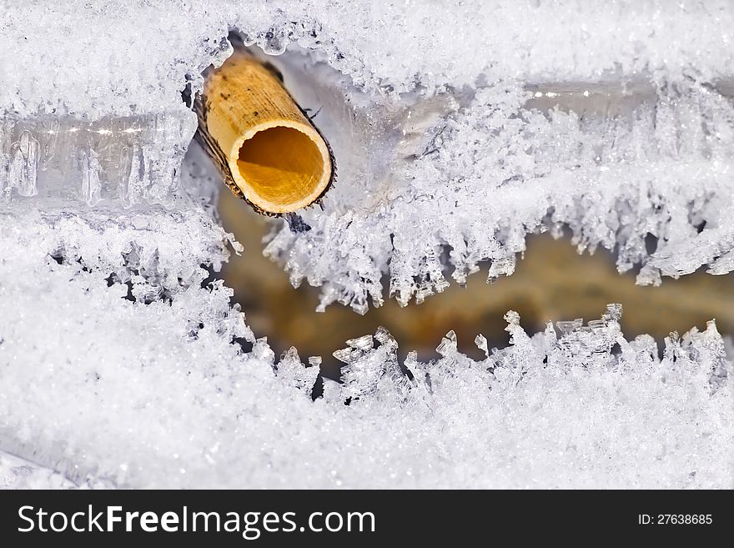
| camera-to-hollow bamboo tube distance (cm) | 10.5 |
| the hollow bamboo tube - width (cm) | 1.0 |
